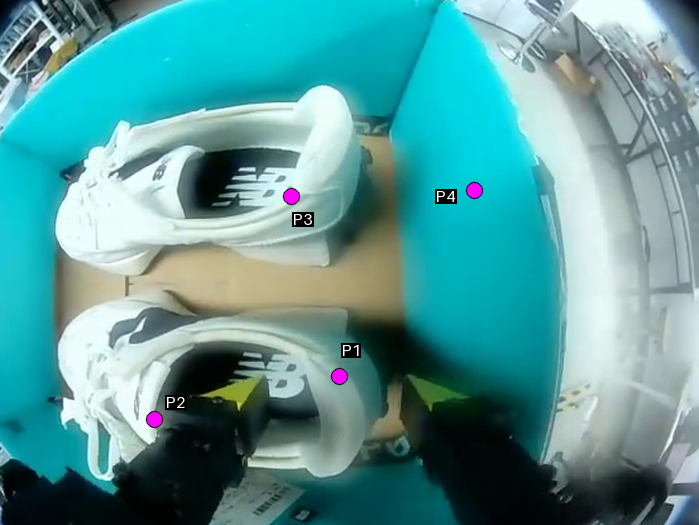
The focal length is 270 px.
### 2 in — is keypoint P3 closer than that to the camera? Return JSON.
{"estimate": false}

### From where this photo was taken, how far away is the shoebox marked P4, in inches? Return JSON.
{"estimate_in": 4.0}

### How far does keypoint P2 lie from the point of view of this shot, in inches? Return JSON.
{"estimate_in": 2.9}

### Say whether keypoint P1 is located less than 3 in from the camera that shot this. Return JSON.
{"estimate": false}

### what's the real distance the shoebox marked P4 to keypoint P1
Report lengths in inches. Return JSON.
{"estimate_in": 3.7}

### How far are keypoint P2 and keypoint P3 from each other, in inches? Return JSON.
{"estimate_in": 4.5}

